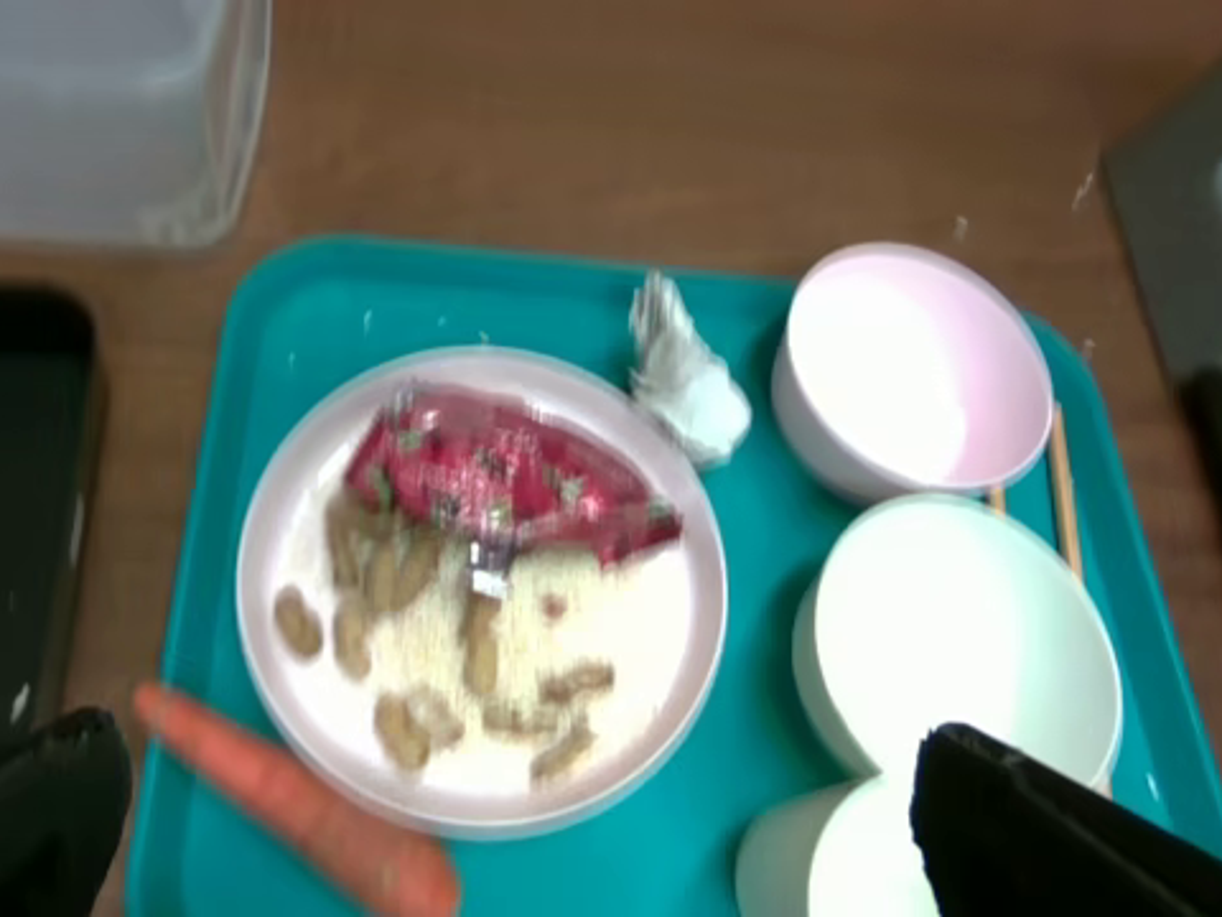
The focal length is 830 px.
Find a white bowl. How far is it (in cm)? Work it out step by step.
Pixel: (948, 632)
Endpoints: (795, 628), (1110, 645)
Apparent size = sqrt((1110 - 795)^2 + (645 - 628)^2) = 315 px
Actual size: about 12.4 cm
Depth = focal length * actual size / apparent size = 830 * 12.4 / 315 = 32.7 cm
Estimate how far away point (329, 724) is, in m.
0.292
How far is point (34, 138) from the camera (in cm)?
31.3
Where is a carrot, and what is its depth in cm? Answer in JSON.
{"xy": [388, 864], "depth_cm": 26.2}
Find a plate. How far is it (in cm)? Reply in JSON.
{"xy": [467, 801], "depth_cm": 28.8}
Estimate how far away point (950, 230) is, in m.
0.451
